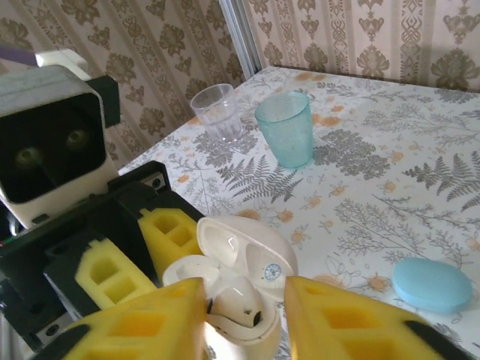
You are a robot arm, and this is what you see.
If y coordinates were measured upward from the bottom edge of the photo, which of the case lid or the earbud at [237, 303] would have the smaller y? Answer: the earbud
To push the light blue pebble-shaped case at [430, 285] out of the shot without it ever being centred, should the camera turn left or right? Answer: left
